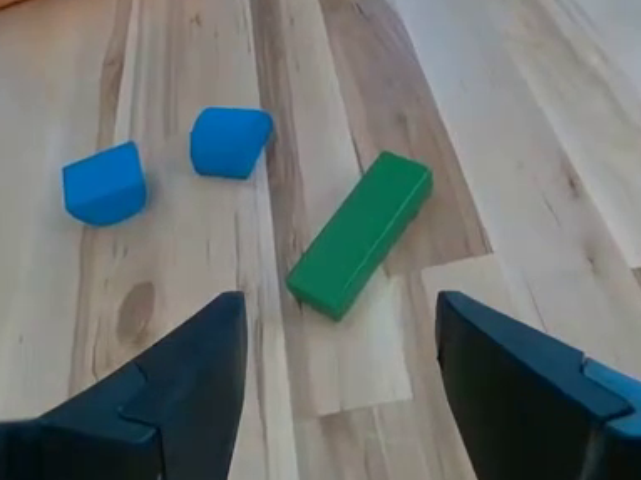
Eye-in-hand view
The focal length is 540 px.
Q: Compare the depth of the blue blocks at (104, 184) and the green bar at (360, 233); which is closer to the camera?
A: green bar
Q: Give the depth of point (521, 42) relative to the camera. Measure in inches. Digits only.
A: 11.0
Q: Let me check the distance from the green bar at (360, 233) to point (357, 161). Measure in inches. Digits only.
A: 2.0
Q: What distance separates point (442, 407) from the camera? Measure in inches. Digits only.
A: 7.5
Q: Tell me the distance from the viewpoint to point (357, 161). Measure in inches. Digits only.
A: 10.2
